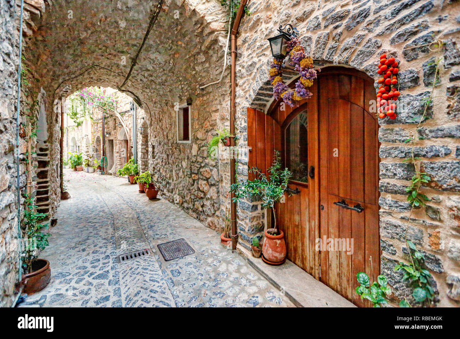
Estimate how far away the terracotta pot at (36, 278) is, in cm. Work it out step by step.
Endpoints: (35, 259), (34, 293)
Physical span ≈ 33.8 cm
Span in the image = sqrt((35 - 34)^2 + (293 - 259)^2) = 34 px
Focal length ≈ 220 px
Distance from the camera = focal length * physical span / span in the image = 220 * 33.8 / 34 = 218.7 cm
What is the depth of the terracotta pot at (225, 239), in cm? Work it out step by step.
Endpoints: (220, 236), (231, 244)
Physical span ≈ 20.4 cm
Span in the image = sqrt((231 - 220)^2 + (244 - 236)^2) = 14 px
Distance from the camera = focal length * physical span / span in the image = 220 * 20.4 / 14 = 320.6 cm
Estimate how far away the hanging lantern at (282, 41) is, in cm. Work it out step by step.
Endpoints: (291, 24), (272, 55)
Physical span ≈ 33.0 cm
Span in the image = sqrt((291 - 272)^2 + (55 - 24)^2) = 36 px
Distance from the camera = focal length * physical span / span in the image = 220 * 33.0 / 36 = 201.7 cm
